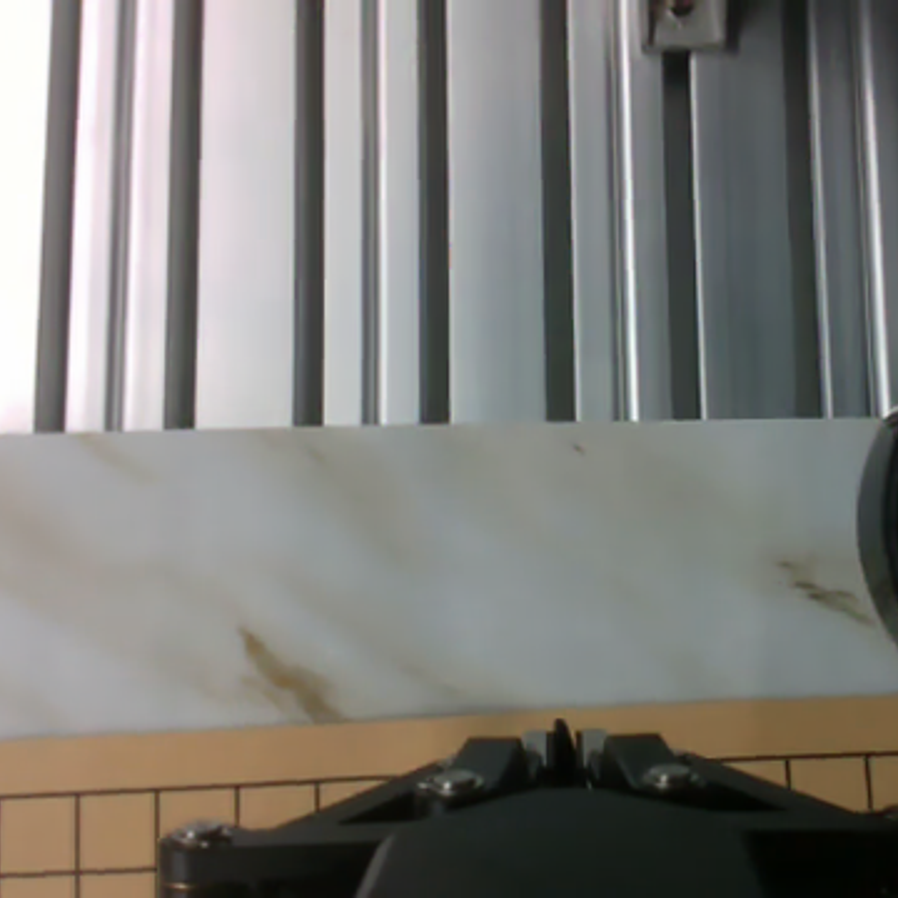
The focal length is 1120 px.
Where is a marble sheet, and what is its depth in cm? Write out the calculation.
Position in the image: (235, 577)
Opposite edges: (339, 429), (351, 718)
Apparent size = √((351 - 339)² + (718 - 429)²) = 289 px
Physical size ≈ 8.8 cm
Depth = focal length · physical size / apparent size = 1120 · 8.8 / 289 = 34.1 cm
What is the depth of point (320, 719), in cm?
33.9
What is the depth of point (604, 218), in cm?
36.3
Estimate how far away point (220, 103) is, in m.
0.367
